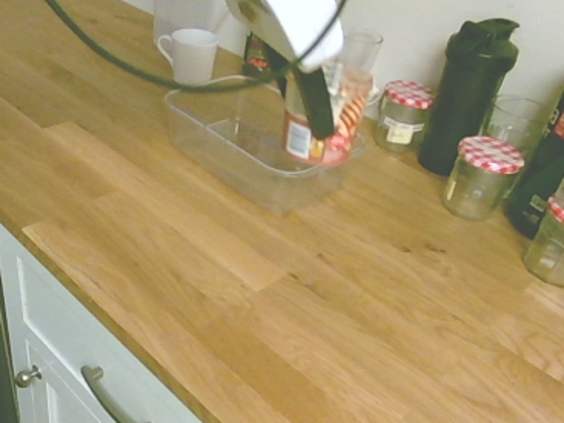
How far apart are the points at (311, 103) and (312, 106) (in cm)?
0.4
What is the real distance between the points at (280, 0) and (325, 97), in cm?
12.9
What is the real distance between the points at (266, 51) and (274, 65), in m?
0.015
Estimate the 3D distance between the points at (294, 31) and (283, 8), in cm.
1.8
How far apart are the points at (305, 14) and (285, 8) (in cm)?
1.6
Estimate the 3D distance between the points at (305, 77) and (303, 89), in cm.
1.2
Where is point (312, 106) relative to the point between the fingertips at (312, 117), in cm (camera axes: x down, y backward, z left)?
0.1, 5.6, 1.1
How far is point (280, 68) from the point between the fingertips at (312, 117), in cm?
5.7
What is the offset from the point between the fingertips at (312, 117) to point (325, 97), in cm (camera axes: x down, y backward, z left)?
-0.7, 5.8, 0.0
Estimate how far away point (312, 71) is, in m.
0.515
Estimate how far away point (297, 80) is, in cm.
52.8
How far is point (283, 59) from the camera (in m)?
0.587
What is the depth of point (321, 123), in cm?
55.6
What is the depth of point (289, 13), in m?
0.434
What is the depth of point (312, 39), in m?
0.445
